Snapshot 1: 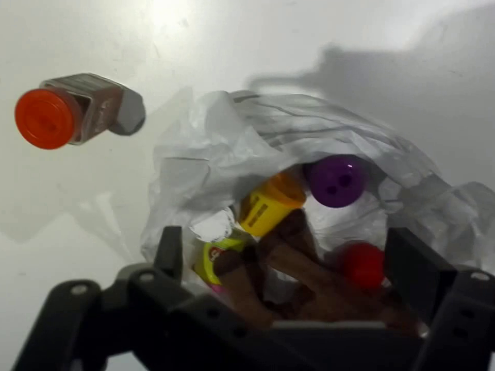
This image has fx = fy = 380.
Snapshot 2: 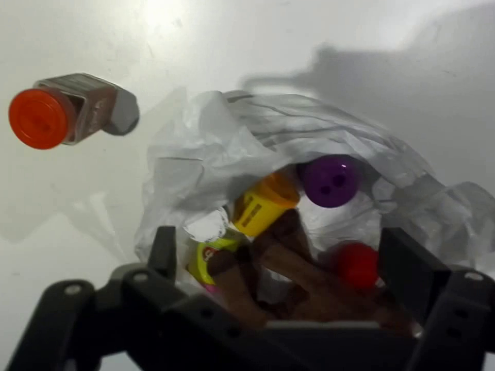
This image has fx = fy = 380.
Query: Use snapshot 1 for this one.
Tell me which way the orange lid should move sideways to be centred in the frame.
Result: Right
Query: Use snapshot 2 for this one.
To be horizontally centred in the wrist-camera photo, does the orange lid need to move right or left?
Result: Right
